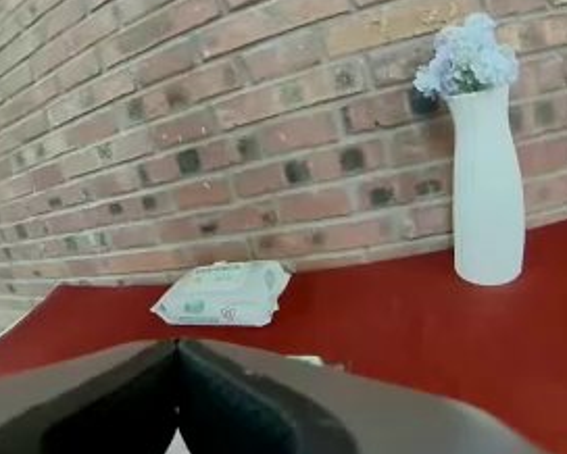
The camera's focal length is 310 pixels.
Out of the spot at (428, 384) and the spot at (196, 238), closest to the camera is the spot at (428, 384).
The spot at (201, 86) and the spot at (451, 273) are 463 mm apart.
Compared with the spot at (451, 273), the spot at (15, 309) is farther from the lens by 306 mm.
Along the camera's viewing axis, the spot at (201, 86) is 460 mm out.
